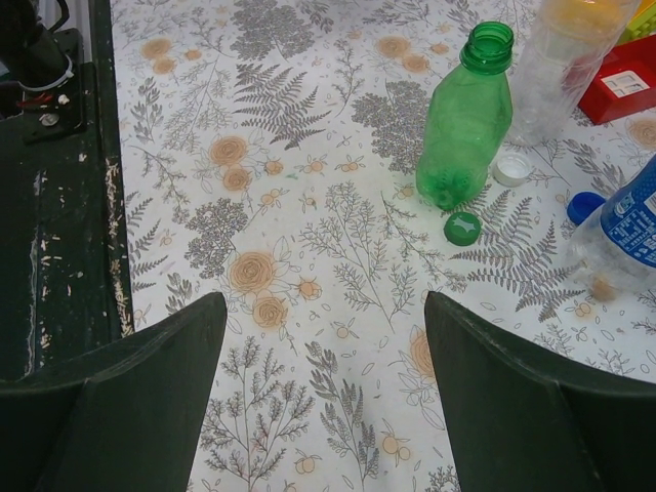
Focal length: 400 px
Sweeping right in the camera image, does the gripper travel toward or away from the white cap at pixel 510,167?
Toward
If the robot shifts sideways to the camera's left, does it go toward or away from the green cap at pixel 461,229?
Away from
